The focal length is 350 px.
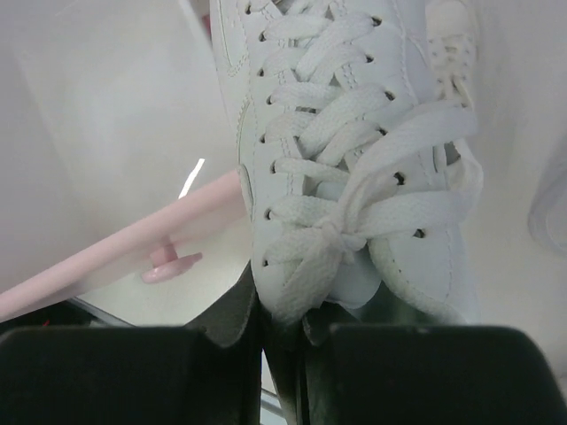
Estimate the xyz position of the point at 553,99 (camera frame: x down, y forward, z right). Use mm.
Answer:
(-136, 410, 325)

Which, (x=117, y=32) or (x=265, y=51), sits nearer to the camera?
(x=265, y=51)

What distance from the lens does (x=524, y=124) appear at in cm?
41.5

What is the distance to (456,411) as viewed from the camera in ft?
0.097

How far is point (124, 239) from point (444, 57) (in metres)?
0.377

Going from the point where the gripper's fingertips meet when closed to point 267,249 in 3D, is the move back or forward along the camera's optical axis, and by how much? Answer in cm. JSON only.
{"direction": "back", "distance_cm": 4.6}

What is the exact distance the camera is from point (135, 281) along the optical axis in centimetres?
52.2

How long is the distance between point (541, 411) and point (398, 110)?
0.328ft

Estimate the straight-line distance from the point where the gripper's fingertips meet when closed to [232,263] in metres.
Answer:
0.348

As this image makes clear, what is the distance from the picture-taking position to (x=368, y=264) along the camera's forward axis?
10.3cm

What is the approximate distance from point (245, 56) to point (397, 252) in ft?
0.311

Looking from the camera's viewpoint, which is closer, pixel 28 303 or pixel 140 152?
pixel 28 303

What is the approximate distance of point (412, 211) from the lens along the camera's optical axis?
3.73 inches

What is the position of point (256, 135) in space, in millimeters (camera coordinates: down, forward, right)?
(-28, 124, -9)

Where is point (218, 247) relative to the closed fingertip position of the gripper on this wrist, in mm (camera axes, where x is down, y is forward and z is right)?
(28, 345, -88)

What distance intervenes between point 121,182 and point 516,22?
21.70 inches

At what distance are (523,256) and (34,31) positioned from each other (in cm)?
68.8

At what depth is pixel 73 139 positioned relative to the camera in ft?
1.560

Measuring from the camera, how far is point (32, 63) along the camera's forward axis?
18.47 inches

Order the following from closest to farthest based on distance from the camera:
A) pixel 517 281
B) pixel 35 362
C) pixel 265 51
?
pixel 35 362 < pixel 265 51 < pixel 517 281

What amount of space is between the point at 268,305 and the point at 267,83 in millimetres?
79

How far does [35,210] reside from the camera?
0.404 meters

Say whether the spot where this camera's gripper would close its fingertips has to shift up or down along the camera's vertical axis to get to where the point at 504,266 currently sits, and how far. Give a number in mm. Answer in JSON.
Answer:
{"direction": "down", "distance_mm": 43}

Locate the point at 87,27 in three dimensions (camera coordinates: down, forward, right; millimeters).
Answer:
(-246, 452, -257)

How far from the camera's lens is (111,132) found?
1.534 ft

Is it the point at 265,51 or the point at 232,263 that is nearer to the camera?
the point at 265,51

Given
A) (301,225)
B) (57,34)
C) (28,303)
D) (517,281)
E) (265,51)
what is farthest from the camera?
(57,34)
